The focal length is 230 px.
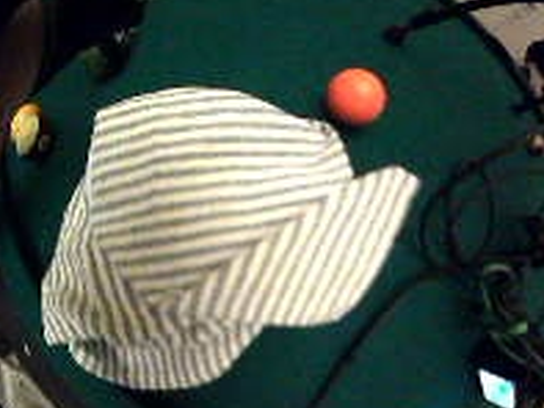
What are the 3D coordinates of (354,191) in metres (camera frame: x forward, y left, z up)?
(0.162, -0.062, 0.010)

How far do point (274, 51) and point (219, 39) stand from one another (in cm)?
7.3

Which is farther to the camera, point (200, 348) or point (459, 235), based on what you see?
point (459, 235)

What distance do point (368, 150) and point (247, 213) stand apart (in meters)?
0.15

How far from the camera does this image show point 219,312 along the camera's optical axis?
13.9 cm

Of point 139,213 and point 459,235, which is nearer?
point 139,213

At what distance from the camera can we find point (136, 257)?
141 mm

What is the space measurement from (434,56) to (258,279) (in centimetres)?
47.9

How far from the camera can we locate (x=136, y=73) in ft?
0.71

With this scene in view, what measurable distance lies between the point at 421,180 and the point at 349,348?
0.668ft

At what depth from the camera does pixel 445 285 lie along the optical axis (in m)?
0.20

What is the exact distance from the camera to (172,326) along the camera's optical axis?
13.5 centimetres

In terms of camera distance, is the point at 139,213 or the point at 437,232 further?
the point at 437,232

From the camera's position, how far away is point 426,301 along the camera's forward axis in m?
0.20

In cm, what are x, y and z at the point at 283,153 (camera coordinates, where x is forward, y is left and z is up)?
(17.8, -0.8, 4.1)

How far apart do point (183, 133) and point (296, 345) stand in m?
0.21

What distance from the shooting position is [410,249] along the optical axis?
8.16 inches

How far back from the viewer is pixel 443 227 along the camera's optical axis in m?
0.22

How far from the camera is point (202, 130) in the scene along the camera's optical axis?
0.17 metres

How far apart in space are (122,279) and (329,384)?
0.672ft

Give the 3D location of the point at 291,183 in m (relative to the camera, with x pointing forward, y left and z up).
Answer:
(0.172, -0.015, 0.016)
